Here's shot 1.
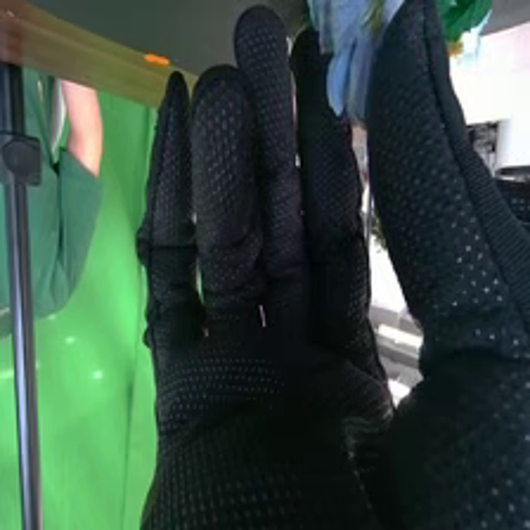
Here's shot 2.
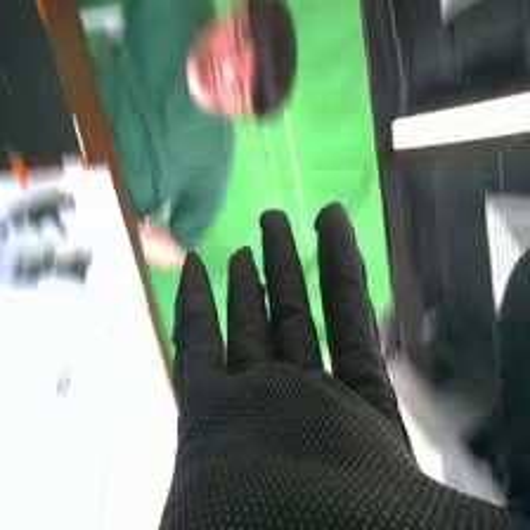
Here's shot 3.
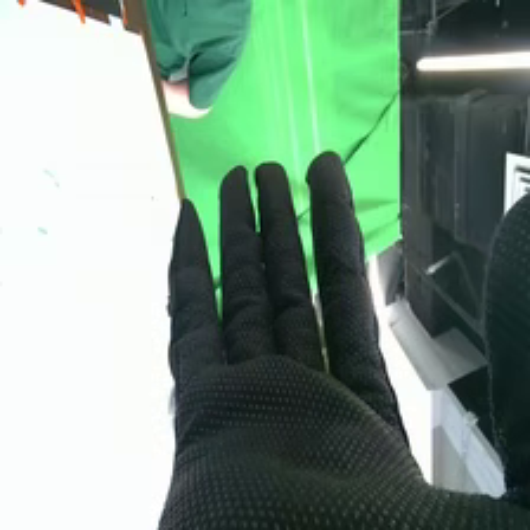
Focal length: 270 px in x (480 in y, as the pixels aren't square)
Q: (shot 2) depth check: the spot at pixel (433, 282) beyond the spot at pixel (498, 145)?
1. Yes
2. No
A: 1
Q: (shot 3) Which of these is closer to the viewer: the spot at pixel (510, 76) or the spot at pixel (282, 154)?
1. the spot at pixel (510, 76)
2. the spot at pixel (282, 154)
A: 2
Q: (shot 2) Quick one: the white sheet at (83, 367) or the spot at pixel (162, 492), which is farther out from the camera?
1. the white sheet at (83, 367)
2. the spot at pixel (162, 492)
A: 2
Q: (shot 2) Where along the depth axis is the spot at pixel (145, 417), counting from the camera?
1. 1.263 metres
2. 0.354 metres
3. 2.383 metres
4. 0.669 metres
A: 2
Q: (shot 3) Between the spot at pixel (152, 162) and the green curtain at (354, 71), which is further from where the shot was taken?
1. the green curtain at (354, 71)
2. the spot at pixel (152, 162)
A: 1
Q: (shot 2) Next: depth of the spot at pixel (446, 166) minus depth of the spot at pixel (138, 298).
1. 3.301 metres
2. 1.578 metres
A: 2
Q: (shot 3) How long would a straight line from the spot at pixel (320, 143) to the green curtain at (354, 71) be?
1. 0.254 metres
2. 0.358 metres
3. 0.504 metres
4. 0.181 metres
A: 1
